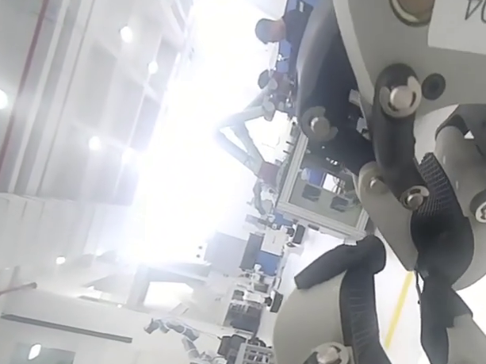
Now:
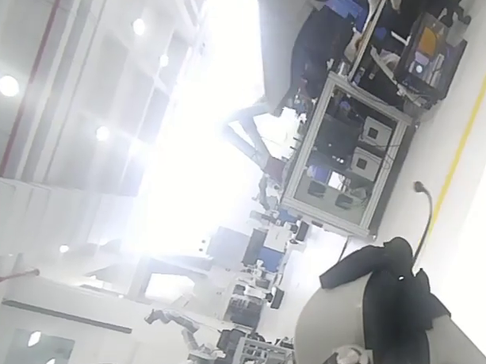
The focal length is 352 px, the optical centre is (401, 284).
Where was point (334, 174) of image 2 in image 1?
[328, 177]
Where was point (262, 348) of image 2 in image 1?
[263, 353]
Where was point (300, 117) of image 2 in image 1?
[292, 120]
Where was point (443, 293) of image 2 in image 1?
hidden
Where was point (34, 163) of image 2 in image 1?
[27, 175]
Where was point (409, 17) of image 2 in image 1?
hidden
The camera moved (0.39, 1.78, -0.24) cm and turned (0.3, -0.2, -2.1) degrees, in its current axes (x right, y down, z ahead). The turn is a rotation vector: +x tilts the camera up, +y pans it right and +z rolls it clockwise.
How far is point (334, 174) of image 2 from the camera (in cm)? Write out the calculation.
Match in image 1: (328, 177)
Lens distortion: small
Without the rotation = (328, 177) rotated by (-0.3, 0.2, 2.1) degrees = (333, 177)
Parallax in y = 177 - 174 = 3 px, too small to triangulate
Depth ≈ 357.7 cm
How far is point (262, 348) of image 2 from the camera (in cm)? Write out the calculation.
Match in image 1: (263, 353)
Lens distortion: small
Without the rotation = (263, 353) rotated by (-0.3, 0.2, 2.1) degrees = (262, 350)
Parallax in y = 350 - 348 = 2 px, too small to triangulate
Depth ≈ 448.1 cm
